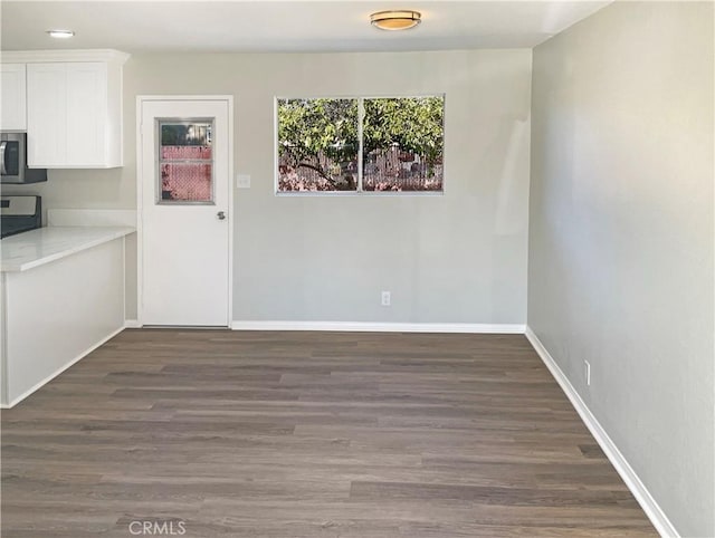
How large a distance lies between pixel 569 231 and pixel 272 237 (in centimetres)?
250

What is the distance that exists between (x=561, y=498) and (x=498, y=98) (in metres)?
3.58

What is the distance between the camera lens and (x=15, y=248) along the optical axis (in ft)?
16.2

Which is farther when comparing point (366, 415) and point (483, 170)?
point (483, 170)

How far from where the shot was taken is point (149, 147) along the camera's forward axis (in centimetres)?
620

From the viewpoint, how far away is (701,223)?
2623 millimetres

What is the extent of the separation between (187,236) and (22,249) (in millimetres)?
1577

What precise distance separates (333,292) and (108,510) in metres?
3.34

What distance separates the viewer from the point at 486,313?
6.23m

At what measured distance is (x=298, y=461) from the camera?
3.64m

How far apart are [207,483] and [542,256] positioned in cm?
312

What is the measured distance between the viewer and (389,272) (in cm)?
624

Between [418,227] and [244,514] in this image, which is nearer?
[244,514]

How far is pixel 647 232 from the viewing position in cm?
319

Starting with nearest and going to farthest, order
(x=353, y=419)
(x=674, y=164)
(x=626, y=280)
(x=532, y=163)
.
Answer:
1. (x=674, y=164)
2. (x=626, y=280)
3. (x=353, y=419)
4. (x=532, y=163)

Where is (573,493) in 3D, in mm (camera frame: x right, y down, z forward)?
(913, 951, 3287)

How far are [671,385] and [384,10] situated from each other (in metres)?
2.49

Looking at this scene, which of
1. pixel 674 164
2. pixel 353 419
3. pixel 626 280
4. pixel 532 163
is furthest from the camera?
pixel 532 163

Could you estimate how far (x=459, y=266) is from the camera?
620 centimetres

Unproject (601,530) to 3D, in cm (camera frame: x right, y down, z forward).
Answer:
(93, 100, 297)

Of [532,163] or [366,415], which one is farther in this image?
[532,163]

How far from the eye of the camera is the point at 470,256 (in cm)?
618

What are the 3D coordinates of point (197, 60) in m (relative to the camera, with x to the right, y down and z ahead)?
(-1.25, -1.63, 6.08)
